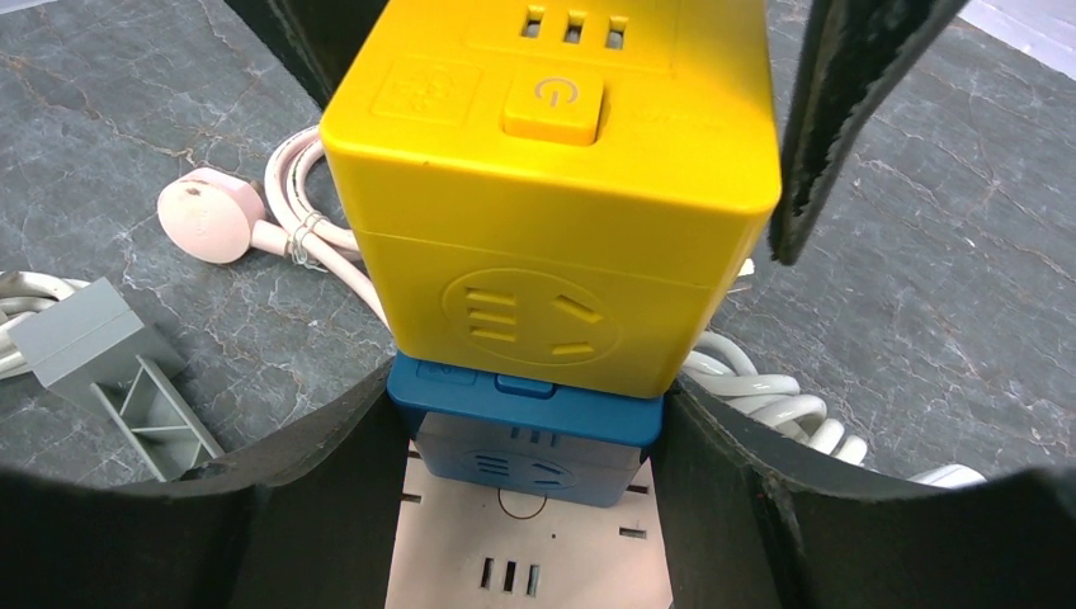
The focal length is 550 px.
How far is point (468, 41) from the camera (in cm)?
7.6
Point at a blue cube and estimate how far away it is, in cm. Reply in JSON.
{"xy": [532, 425], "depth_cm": 11.3}
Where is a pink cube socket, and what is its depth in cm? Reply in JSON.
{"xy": [527, 558], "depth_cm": 15.8}
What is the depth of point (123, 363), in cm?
18.5
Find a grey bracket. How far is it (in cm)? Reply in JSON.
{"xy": [90, 336], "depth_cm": 17.9}
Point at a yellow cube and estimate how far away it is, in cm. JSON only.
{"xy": [558, 192], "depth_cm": 6.6}
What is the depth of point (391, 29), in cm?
7.7
